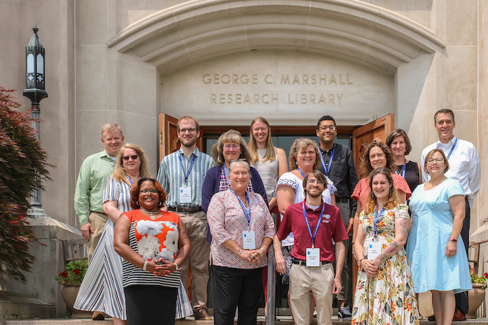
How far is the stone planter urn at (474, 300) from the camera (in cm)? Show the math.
Edge pixels: (477, 283), (474, 318)
True size ≈ 38.3 cm
Apparent size = sqrt((477 - 474)^2 + (318 - 283)^2) = 35 px
Focal length ≈ 680 px
Distance = focal length * true size / apparent size = 680 * 38.3 / 35 = 744.1 cm
